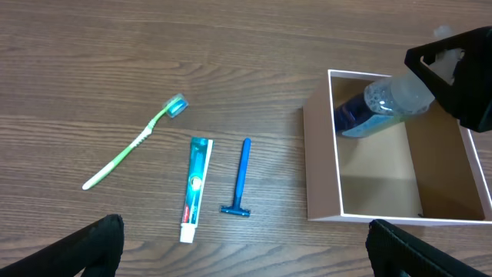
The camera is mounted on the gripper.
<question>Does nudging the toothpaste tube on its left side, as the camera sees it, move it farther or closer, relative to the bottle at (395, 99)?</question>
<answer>Closer.</answer>
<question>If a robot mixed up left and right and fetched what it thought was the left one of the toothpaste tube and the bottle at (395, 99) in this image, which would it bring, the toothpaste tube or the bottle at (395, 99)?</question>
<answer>The bottle.</answer>
